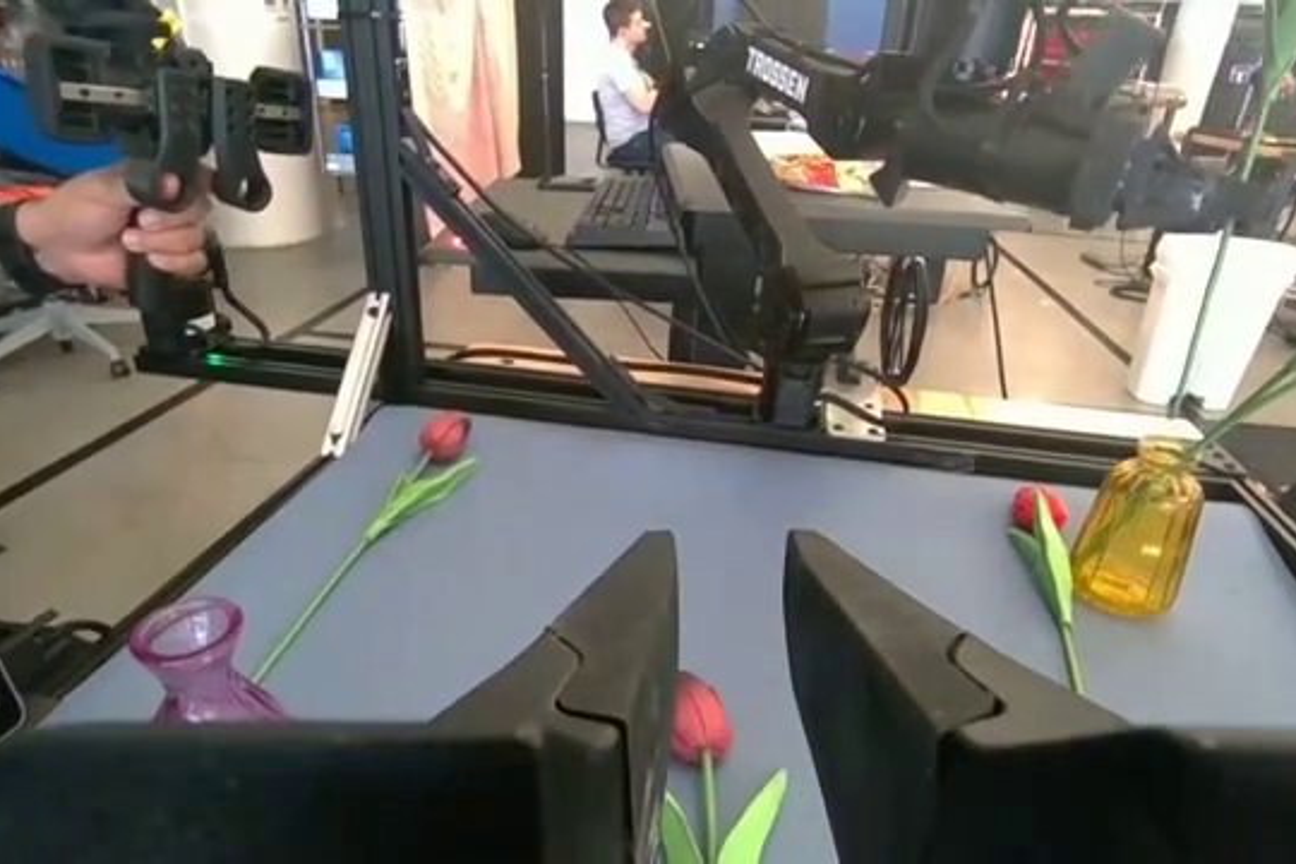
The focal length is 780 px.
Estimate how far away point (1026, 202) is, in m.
0.48
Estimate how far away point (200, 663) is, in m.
0.29
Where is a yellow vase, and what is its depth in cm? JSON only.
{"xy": [1131, 553], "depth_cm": 49.5}
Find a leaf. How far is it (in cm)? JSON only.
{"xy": [752, 829], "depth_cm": 34.6}
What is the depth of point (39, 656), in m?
0.39
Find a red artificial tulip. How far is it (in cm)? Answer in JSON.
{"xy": [442, 440], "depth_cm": 62.9}
